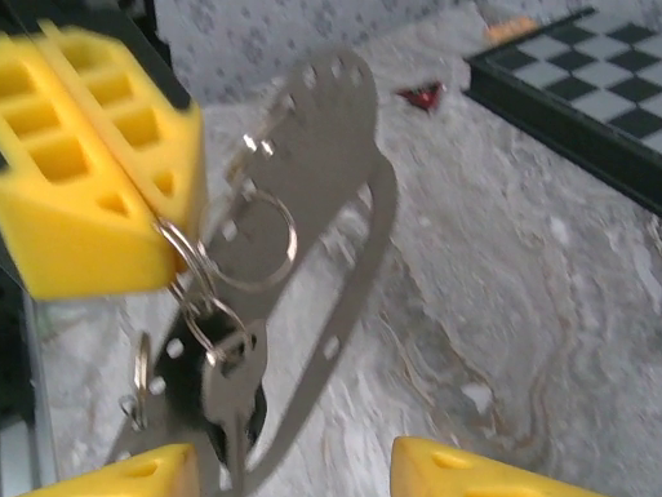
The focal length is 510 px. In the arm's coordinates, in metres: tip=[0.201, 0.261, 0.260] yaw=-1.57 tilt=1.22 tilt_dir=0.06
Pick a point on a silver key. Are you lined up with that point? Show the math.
Silver key: pixel (226, 375)
Spot straight below the gripper: below the picture
Gap right in the picture ≈ -0.018 m
Gap up in the picture ≈ 0.027 m
Picture right, in the arm's axes = (cos(yaw), sin(yaw)) = (cos(-1.57), sin(-1.57)) = (0.001, -1.000)
Picture up, in the arm's axes = (-sin(yaw), cos(yaw)) = (1.000, 0.001)
Move = gap right × picture right + gap up × picture up = -0.018 × (0.001, -1.000) + 0.027 × (1.000, 0.001) = (0.027, 0.018) m
Goal = tip + move = (0.201, 0.261) + (0.027, 0.018) = (0.228, 0.279) m
Distance to move = √(0.027² + 0.018²) = 0.032 m
Lined up (within 0.02 m)? 0.032 ≥ 0.02, so no
